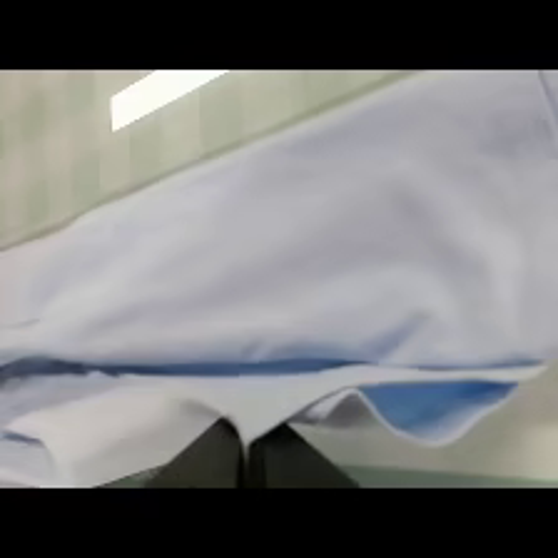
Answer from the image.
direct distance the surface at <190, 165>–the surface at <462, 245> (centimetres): 19.5
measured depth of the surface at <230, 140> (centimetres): 37.1
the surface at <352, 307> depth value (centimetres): 30.5
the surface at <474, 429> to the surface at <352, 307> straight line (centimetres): 8.5
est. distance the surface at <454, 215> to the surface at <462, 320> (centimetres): 5.2
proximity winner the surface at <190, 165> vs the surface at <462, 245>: surface at <462, 245>
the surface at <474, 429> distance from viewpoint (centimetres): 27.2
